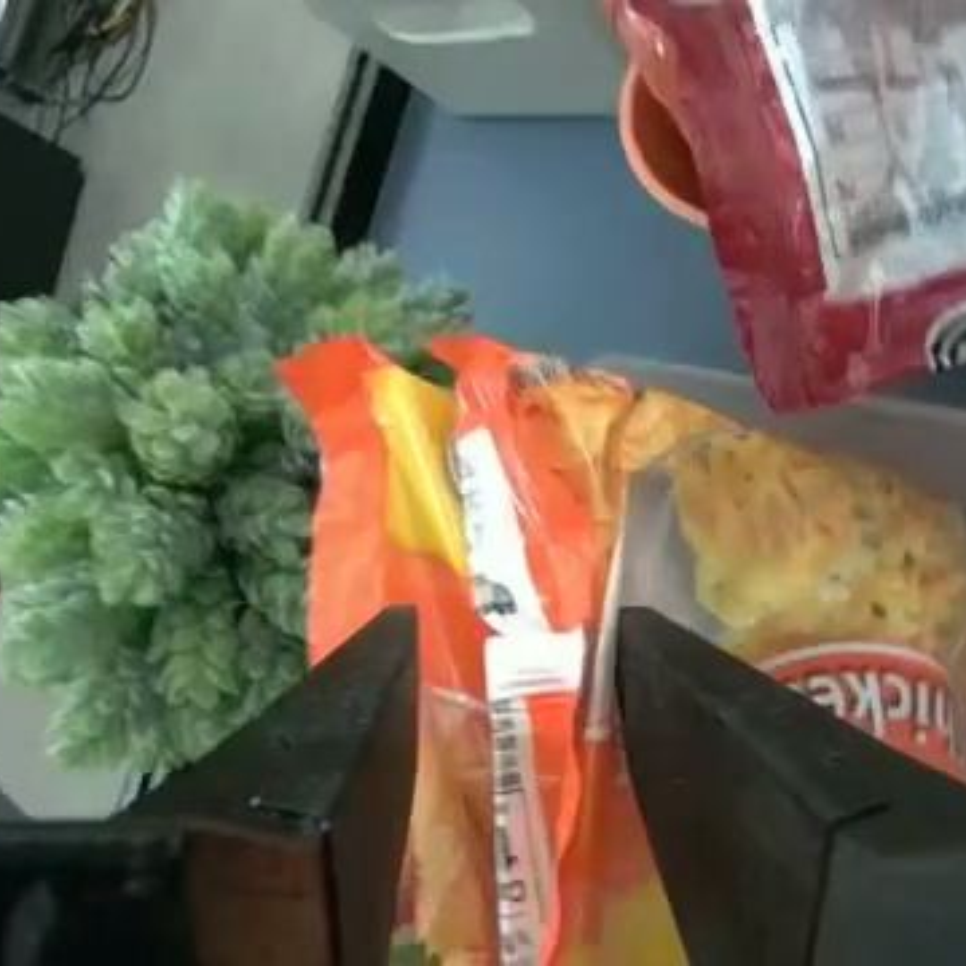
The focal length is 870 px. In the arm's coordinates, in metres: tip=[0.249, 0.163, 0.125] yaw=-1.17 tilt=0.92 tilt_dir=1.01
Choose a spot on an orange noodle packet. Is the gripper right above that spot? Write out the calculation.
Orange noodle packet: pixel (752, 562)
Where the gripper would land: (541, 648)
Offset right in the picture ≈ 0.021 m
Offset up in the picture ≈ 0.014 m
Picture right, in the arm's axes = (cos(yaw), sin(yaw)) = (cos(-1.17), sin(-1.17)) = (0.390, -0.921)
Picture up, in the arm's axes = (-sin(yaw), cos(yaw)) = (0.921, 0.390)
Move = offset right * picture right + offset up * picture up = 0.021 * (0.390, -0.921) + 0.014 * (0.921, 0.390) = (0.021, -0.014) m
Goal = tip + move = (0.249, 0.163) + (0.021, -0.014) = (0.270, 0.149) m
Distance to move = sqrt(0.021^2 + (-0.014)^2) = 0.025 m
Lined up (within 0.02 m)? 0.025 >= 0.02, so no
